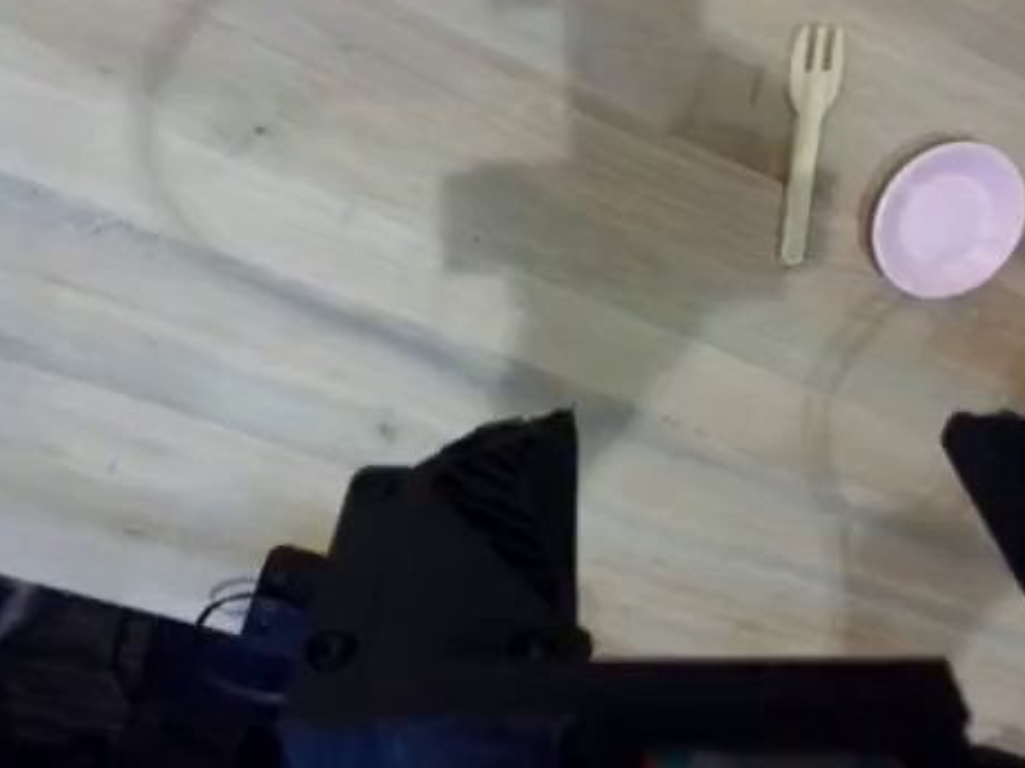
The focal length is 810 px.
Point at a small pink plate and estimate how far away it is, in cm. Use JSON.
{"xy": [950, 214], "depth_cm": 41.4}
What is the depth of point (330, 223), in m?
0.392
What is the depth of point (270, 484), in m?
0.445
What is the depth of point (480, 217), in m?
0.398
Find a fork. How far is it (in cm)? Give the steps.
Location: (816, 63)
Opposite edges: (795, 267), (822, 23)
Size in the image = √((822 - 795)² + (267 - 23)²) = 245 px
Real size ≈ 11.5 cm
Distance = focal length × real size / size in the image = 810 × 11.5 / 245 = 38.0 cm
